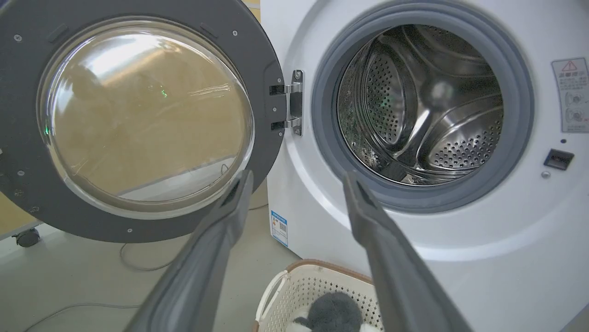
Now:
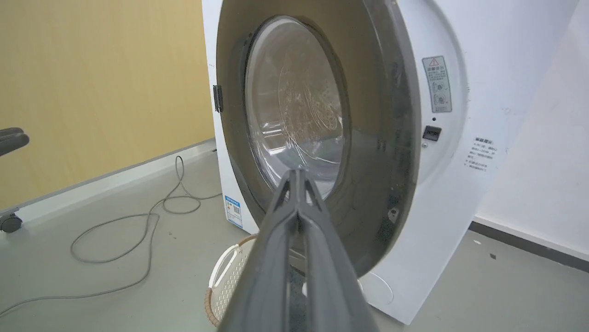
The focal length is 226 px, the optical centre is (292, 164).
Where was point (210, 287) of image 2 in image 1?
[257, 319]
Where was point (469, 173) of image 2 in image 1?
out of view
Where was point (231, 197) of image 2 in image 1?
[278, 213]
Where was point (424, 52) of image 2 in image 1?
[555, 53]
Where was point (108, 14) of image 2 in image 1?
hidden
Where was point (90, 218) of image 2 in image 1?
hidden
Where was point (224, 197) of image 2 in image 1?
[270, 211]
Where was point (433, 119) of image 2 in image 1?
[562, 141]
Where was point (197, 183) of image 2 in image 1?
hidden
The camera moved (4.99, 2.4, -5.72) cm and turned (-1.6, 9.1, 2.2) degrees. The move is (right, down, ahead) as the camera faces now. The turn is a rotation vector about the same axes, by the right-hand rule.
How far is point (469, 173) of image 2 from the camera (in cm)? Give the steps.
In image 1: out of view, so can't triangulate
Estimated depth ≈ 32.5 cm
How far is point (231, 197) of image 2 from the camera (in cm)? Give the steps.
In image 1: (278, 213)
Lens distortion: small
Without the rotation = (278, 213) rotated by (1.6, -9.1, -2.2) degrees = (243, 209)
Disparity in x = 243 − 231 = 12 px
Pixels from centre = 243 − 292 = -49 px
Depth = (focal length × move right − pixels from centre × move ahead) ÷ disparity = (226 × 4.99 − (-49) × (-5.72)) ÷ 12 = (1127.74 − 280.28) ÷ 12 = 847.46 ÷ 12 = 70.6 cm
